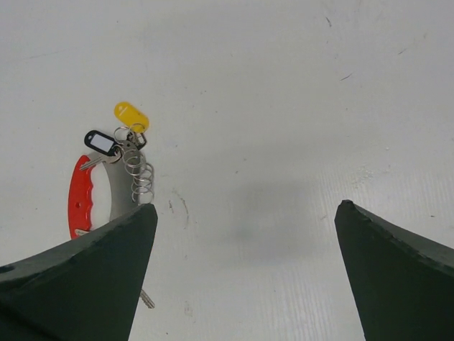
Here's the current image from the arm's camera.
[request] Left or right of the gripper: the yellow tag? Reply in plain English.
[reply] left
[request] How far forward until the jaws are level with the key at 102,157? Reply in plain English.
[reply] 168 mm in the pointing direction.
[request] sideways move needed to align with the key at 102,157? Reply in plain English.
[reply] My estimate is 174 mm left.
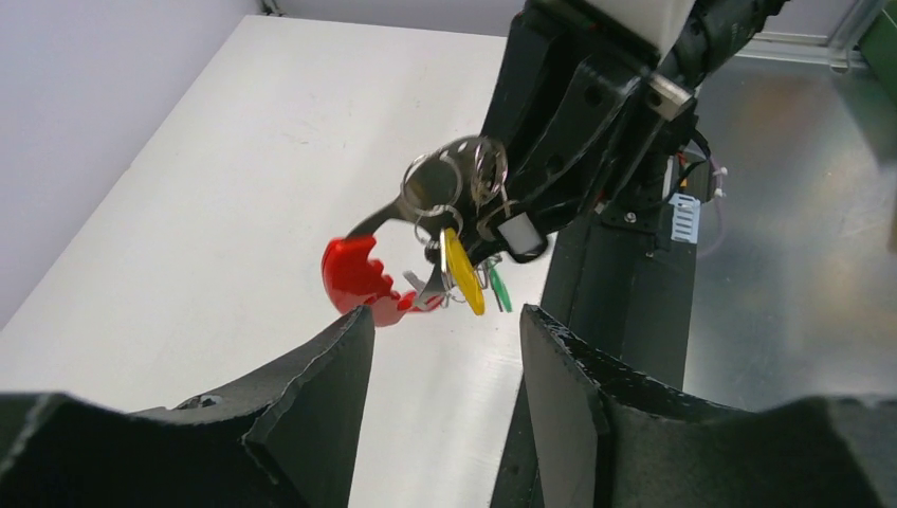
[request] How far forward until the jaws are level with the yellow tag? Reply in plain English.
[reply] 55 mm in the pointing direction.
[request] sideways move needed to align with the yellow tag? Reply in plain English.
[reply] My estimate is 2 mm right.
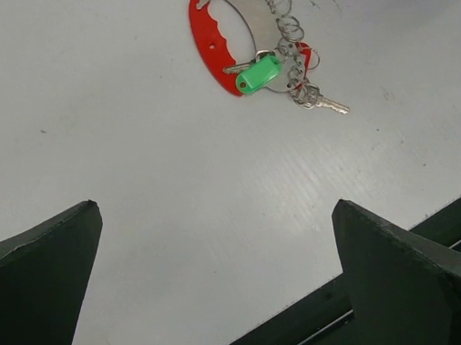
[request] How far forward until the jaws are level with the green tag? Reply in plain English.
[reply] 224 mm in the pointing direction.
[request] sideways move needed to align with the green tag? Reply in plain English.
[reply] My estimate is 30 mm right.
